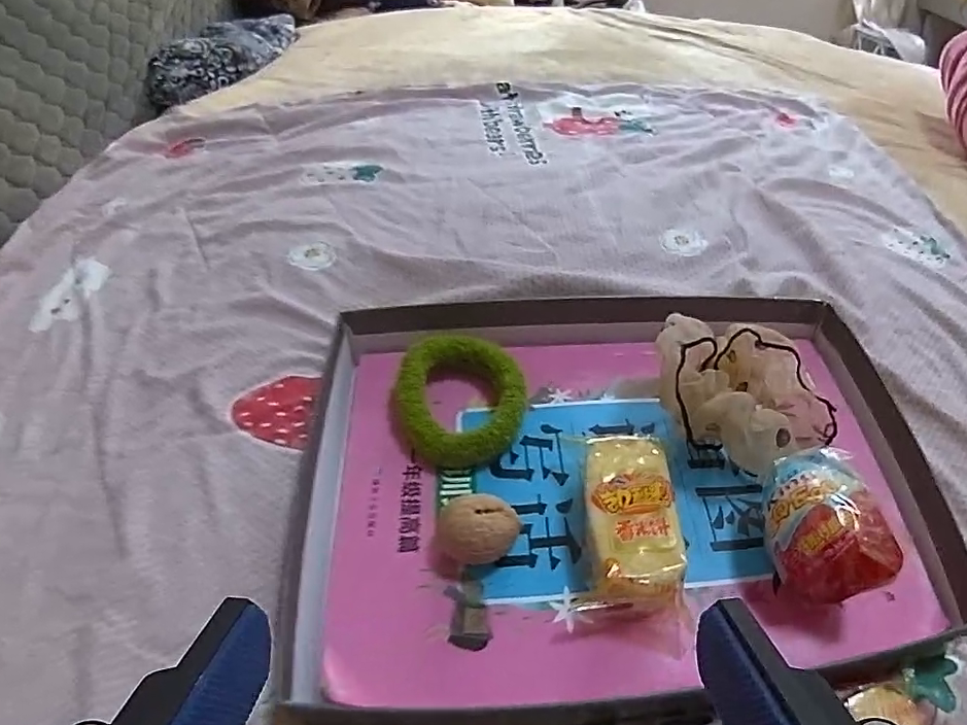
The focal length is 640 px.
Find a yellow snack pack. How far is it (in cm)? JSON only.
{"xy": [640, 558], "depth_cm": 25.0}
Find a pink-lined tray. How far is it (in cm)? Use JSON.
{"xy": [371, 652], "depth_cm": 25.2}
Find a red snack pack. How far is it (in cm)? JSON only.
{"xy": [828, 536], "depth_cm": 23.0}
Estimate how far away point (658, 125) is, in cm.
62.8
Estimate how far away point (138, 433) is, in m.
0.338
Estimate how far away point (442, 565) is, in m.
0.282
